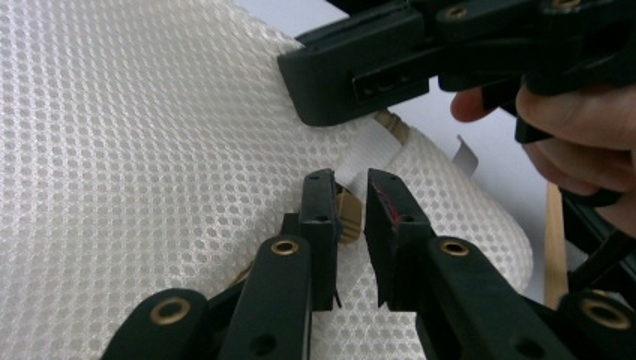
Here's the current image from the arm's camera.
The point at 209,290 and the point at 291,164 differ in depth, and the closer of them is the point at 209,290.
The point at 35,77 lies at roughly 133mm from the camera.
The estimated depth of the point at 375,227 from the camera is 93mm.
Looking through the camera, the point at 143,83 is about 150mm away.
The real-world distance between the point at 143,83 and the point at 114,227 is approximately 69mm.
